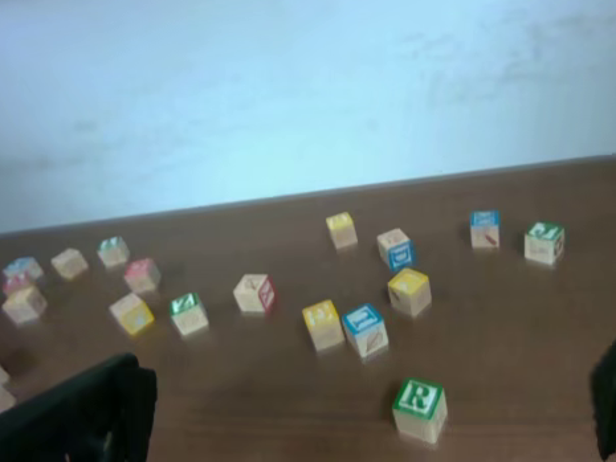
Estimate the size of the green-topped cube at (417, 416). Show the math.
Real size ≈ 4.1 cm
Endpoints: (411, 436), (429, 382)
Size in the image = √((429 - 411)² + (436 - 382)²) = 57 px
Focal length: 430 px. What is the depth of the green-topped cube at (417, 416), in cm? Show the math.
Distance from the camera = focal length × real size / size in the image = 430 × 4.1 / 57 = 30.9 cm
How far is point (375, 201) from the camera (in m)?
0.634
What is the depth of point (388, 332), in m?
0.414
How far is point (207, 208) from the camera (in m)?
0.738
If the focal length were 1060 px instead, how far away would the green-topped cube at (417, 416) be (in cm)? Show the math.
Distance from the camera = focal length × real size / size in the image = 1060 × 4.1 / 57 = 76.2 cm
